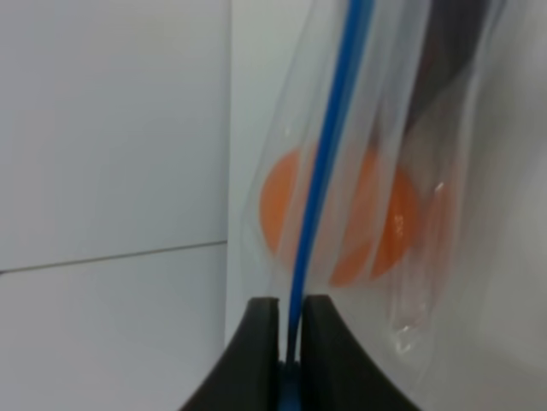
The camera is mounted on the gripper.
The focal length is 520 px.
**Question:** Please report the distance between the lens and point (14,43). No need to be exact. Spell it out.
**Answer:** forty-two centimetres

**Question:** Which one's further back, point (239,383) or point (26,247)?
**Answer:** point (26,247)

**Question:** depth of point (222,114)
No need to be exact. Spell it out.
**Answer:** forty-six centimetres

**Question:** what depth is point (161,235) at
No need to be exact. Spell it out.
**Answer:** forty-nine centimetres

